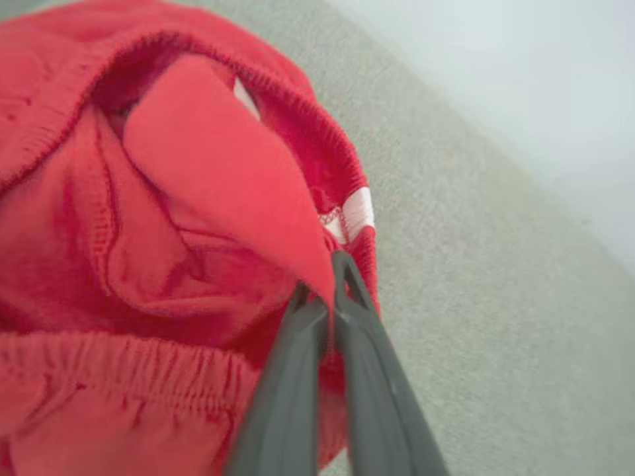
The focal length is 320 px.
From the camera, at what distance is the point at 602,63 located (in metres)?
0.302

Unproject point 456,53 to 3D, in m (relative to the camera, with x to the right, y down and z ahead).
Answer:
(0.150, -0.199, 0.348)

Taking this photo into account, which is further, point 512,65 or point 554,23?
point 512,65

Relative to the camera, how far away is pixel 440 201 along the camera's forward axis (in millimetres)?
229

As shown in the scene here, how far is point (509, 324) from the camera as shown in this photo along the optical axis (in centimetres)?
21.2

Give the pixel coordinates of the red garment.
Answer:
(91, 232)

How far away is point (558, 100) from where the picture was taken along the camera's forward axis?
1.124ft

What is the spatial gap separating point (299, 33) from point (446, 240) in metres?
0.189

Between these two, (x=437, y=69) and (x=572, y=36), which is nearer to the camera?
(x=572, y=36)

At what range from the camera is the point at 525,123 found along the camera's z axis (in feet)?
1.233

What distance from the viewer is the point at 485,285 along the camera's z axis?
0.708 feet

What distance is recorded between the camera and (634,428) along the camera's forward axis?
23.5 centimetres

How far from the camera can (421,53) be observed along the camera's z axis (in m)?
0.361

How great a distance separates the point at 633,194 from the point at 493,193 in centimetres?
27.7

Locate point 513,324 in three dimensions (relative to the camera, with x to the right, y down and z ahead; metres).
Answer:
(0.135, 0.059, 0.214)

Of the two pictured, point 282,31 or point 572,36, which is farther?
point 572,36

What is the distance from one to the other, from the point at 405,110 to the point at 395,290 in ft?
0.493

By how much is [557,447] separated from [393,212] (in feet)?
0.610
